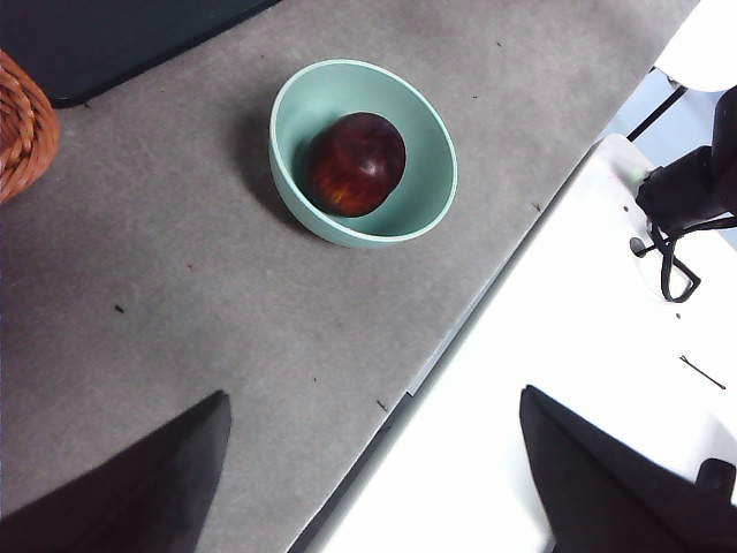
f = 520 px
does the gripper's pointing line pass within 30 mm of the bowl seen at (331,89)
Nope
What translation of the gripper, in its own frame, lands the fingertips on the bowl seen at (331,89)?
Left: 31 mm, up: 66 mm and forward: 252 mm
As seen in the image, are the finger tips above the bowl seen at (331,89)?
Nope
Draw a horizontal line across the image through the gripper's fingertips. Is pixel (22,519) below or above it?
Below
